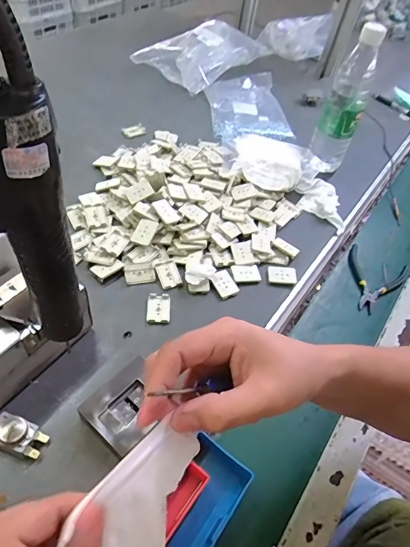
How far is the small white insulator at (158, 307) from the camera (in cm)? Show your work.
Edge pixels: (162, 293), (162, 324)
Actual size ≈ 3.8 cm
Size in the image = 324 − 293 = 31 px
Focal length ≈ 400 px
Distance from the camera = focal length × actual size ÷ size in the image = 400 × 3.8 ÷ 31 = 49.0 cm
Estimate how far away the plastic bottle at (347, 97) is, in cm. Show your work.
Edge pixels: (381, 24), (325, 171)
Actual size ≈ 26.3 cm
Size in the image = √((381 − 325)² + (171 − 24)²) = 157 px
Distance from the camera = focal length × actual size ÷ size in the image = 400 × 26.3 ÷ 157 = 67.0 cm
